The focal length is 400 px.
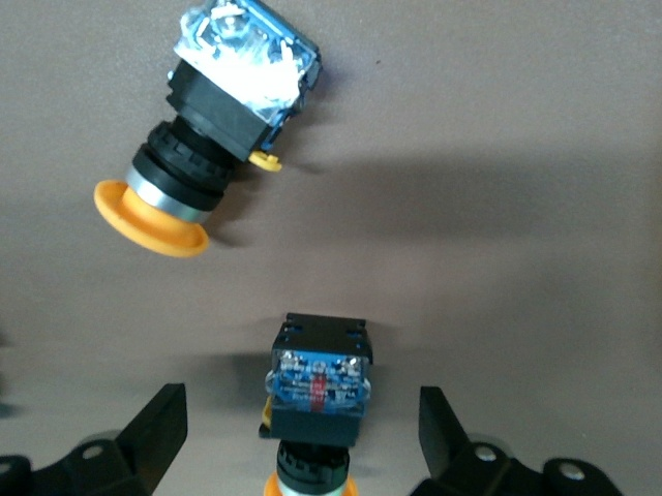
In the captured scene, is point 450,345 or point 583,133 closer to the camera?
point 583,133

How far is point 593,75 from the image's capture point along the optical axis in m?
0.132

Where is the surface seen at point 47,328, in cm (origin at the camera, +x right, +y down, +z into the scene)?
(-12.4, 3.4, 17.2)

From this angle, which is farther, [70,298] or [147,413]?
[70,298]

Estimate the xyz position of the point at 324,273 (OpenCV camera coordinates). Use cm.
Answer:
(-0.4, 0.9, 15.8)

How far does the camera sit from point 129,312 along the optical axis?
167mm

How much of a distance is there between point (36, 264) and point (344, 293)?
0.127m

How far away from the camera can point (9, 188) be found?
0.154 metres

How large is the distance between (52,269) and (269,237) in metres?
0.093

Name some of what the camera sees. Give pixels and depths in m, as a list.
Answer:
- yellow button [316, 388]: 0.140 m

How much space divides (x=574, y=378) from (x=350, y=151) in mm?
131

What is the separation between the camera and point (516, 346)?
162 mm

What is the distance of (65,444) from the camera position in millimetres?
190

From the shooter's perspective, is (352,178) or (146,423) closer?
(146,423)

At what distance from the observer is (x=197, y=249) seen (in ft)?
0.436

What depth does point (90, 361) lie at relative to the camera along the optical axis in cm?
17.5

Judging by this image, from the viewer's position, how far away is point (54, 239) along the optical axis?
0.159 m

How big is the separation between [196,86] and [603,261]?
15.4cm
